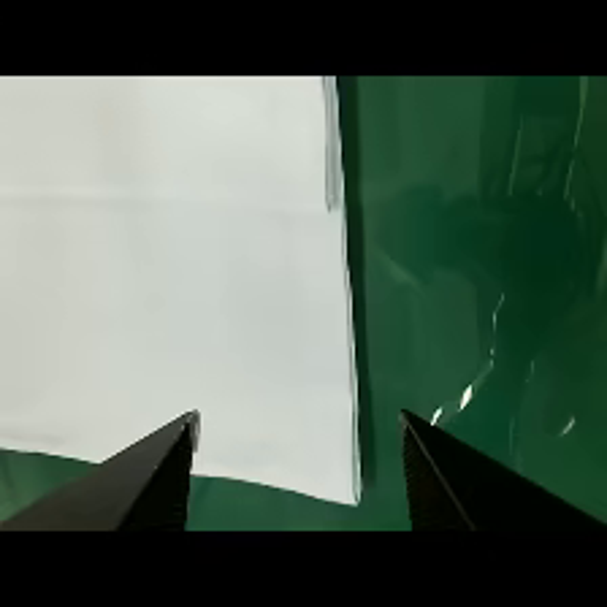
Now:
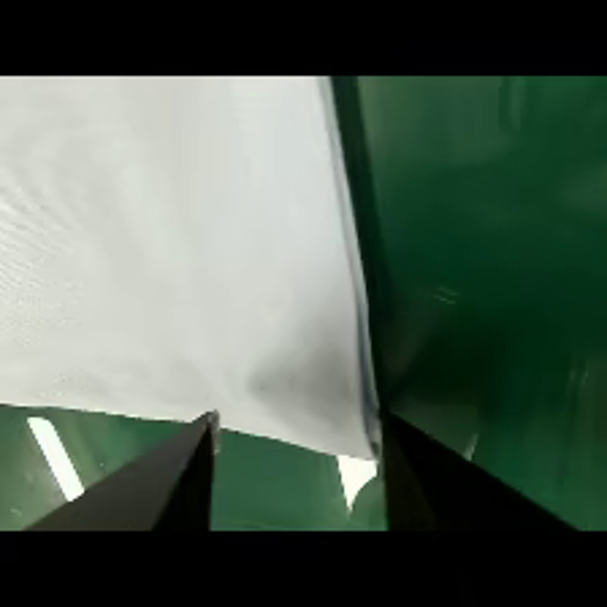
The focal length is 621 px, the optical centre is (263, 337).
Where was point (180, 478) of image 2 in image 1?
on the gripper
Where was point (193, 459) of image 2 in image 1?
on the gripper
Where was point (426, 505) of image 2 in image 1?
on the gripper
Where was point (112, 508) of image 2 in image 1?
on the gripper
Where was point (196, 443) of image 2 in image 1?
on the gripper
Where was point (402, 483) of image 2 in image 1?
on the gripper
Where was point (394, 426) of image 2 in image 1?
on the gripper
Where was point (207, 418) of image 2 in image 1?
on the gripper
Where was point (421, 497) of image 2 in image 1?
on the gripper
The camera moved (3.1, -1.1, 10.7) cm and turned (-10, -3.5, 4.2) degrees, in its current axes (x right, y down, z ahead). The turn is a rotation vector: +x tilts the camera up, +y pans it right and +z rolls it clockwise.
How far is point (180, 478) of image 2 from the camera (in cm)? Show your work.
In image 1: it moves with the camera, so can't triangulate
Depth by eye ~ 13.1 cm
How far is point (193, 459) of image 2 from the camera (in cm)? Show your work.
In image 1: it moves with the camera, so can't triangulate
Depth by eye ~ 14.0 cm
